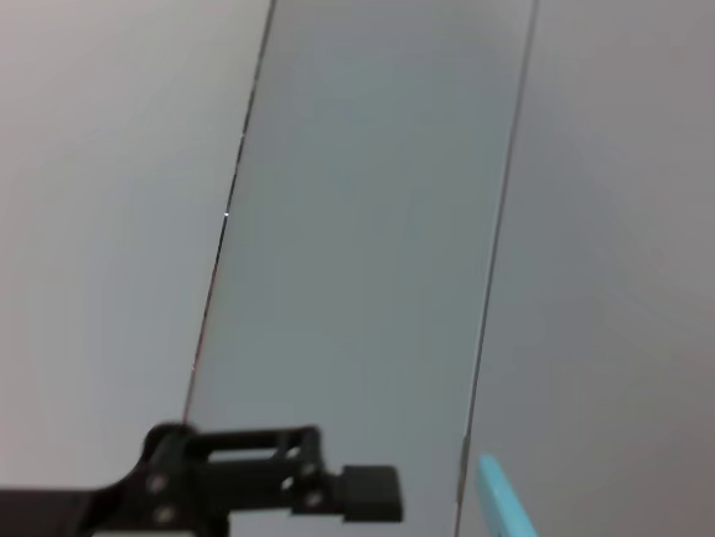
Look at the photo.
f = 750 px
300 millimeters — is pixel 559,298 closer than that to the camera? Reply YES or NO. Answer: NO.
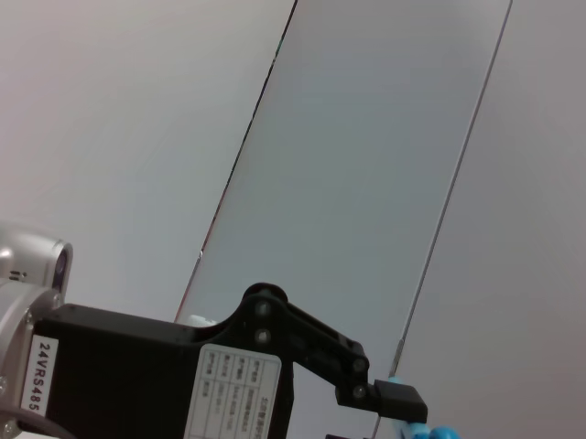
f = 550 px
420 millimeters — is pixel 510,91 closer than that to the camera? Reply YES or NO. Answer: NO.
